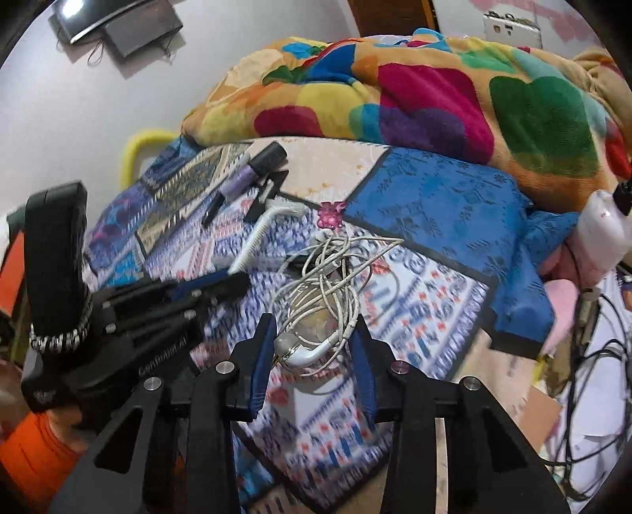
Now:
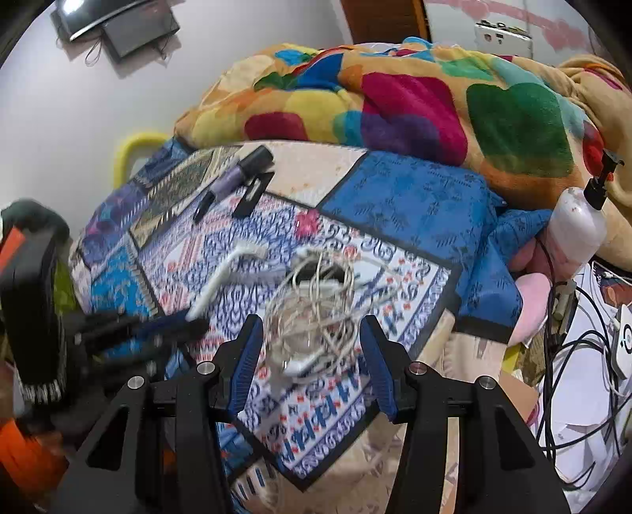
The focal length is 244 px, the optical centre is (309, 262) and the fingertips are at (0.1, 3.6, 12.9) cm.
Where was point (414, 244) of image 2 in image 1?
[448, 254]
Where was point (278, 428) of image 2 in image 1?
[299, 457]
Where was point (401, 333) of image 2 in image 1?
[435, 357]
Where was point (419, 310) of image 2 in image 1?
[455, 330]
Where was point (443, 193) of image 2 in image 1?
[474, 196]
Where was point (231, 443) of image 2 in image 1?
[248, 470]
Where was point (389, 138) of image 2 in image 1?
[411, 133]
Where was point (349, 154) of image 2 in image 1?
[370, 150]
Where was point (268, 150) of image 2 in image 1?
[280, 147]
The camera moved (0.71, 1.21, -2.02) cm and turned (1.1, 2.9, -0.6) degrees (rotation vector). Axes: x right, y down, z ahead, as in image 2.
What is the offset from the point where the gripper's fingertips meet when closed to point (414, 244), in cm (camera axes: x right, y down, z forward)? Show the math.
Same point in image 1: (448, 254)
Lens distortion: too large to triangulate
Depth ~ 16.9 cm
Right of the camera ~ 7.9 cm
Down from the camera ~ -1.4 cm
Offset = (right, down, depth) - fingertips = (7.9, -1.4, 16.9) - (0.1, 3.6, 12.9) = (7.8, -5.0, 4.0) cm
Between the fingers? no
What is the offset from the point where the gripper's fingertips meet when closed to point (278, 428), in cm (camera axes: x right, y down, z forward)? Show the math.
Same point in image 1: (299, 457)
Lens distortion: too large to triangulate
Depth ~ 12.5 cm
Right of the camera ~ -1.9 cm
Down from the camera ~ 10.3 cm
Offset = (right, down, depth) - fingertips = (-1.9, 10.3, 12.5) - (0.1, 3.6, 12.9) = (-2.0, 6.7, -0.4) cm
Between the fingers? no
